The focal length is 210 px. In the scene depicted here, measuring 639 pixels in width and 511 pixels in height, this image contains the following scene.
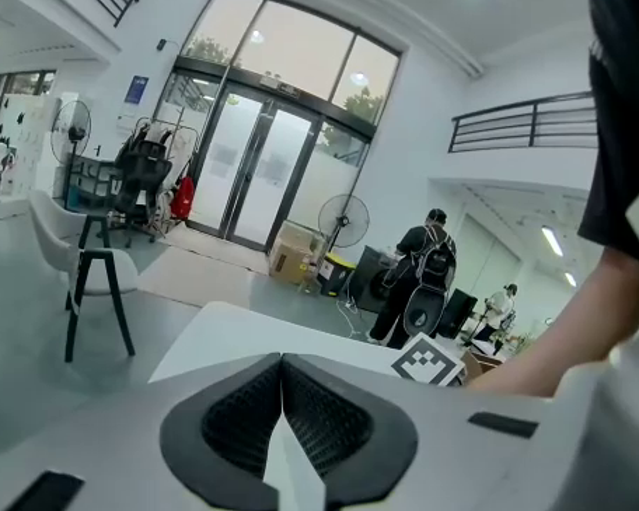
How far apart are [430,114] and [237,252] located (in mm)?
4055

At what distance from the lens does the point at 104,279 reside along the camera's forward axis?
0.62 metres

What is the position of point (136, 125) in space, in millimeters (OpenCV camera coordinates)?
(-2508, -1904, 2020)

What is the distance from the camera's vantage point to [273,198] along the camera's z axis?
323.7 centimetres

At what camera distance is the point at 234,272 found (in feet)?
7.68

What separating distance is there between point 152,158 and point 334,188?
8.692 ft

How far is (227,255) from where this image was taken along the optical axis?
2.69 meters

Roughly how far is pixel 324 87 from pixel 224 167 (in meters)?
2.08

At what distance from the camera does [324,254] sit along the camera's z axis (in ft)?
10.02

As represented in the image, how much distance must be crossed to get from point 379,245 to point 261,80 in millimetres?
3265

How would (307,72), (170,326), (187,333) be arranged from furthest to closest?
(307,72) → (170,326) → (187,333)

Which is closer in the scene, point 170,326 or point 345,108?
point 170,326

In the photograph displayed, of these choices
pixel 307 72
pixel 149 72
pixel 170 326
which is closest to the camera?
pixel 170 326

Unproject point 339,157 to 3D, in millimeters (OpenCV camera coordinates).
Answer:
(366, -1595, 3320)

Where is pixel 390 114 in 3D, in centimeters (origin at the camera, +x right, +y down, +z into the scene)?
(123.1, -228.3, 309.9)

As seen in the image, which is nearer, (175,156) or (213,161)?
(175,156)

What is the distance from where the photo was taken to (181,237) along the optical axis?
2.50 m

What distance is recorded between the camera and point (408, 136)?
3276 mm

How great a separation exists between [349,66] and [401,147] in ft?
5.39

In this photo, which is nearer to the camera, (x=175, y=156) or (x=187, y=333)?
(x=187, y=333)

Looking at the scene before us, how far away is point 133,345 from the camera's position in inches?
33.85

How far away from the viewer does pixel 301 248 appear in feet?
9.47

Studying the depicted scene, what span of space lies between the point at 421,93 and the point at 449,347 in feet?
14.60
